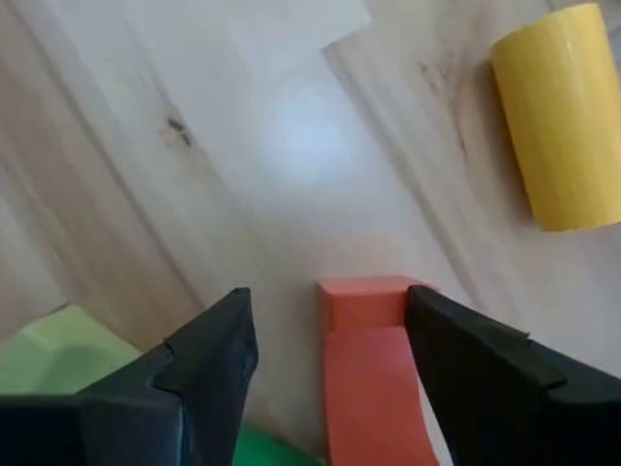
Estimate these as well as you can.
Query: Distance of the light green block @ (58, 354) from the lens in cm?
Result: 10.4
Query: Between the orange-red block @ (374, 368) and point (528, 330), how much farther out is the latter in cm?
Result: 2.4
Query: how far the light green block @ (58, 354) from the yellow cylinder @ (568, 117)
Use cm.
Result: 14.9
Query: Could you check if the yellow cylinder @ (568, 117) is closer to the camera than 20 centimetres? Return a boolean.
Result: True
Query: Looking at this photo, is point (322, 295) farther from the camera than point (448, 303)? Return a boolean.
Result: True
Query: What distance separates point (545, 210) from the camera in cm?
Result: 12.7
